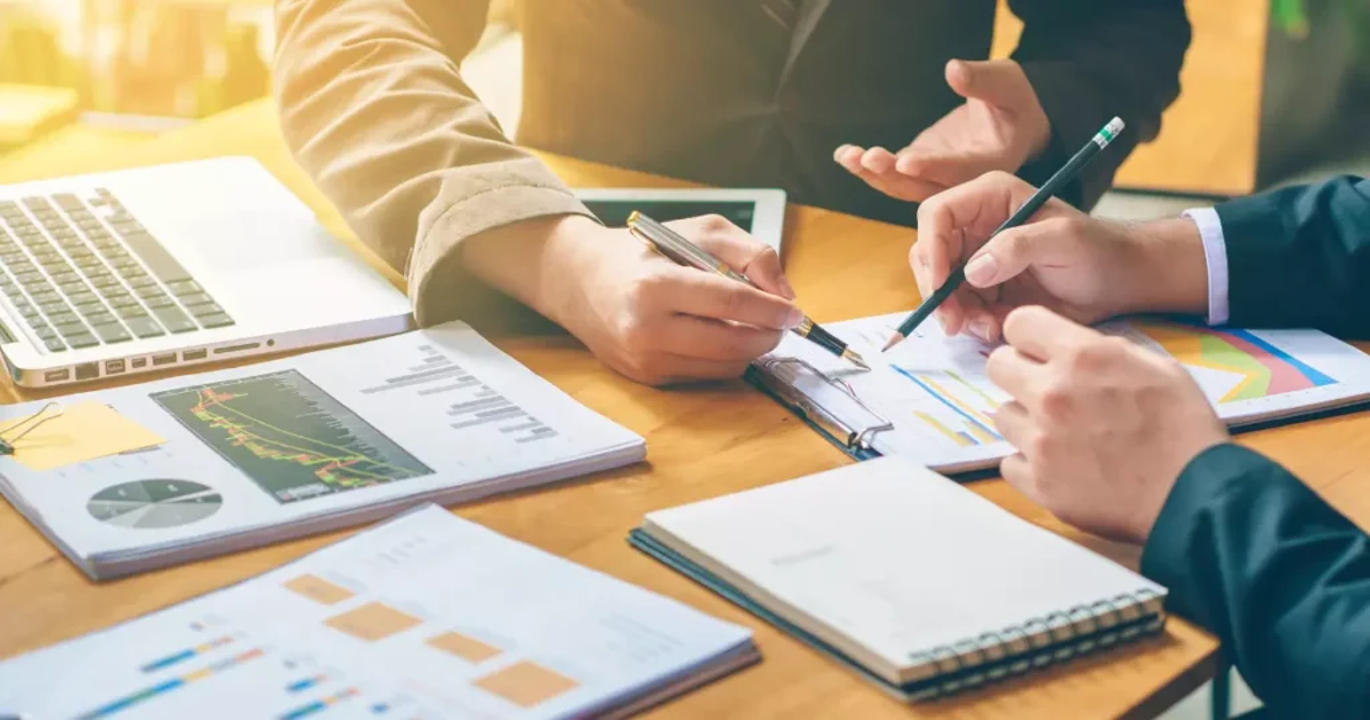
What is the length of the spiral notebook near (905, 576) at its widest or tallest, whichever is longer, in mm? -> About 210 millimetres.
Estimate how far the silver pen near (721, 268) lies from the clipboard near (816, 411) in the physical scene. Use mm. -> About 95 millimetres.
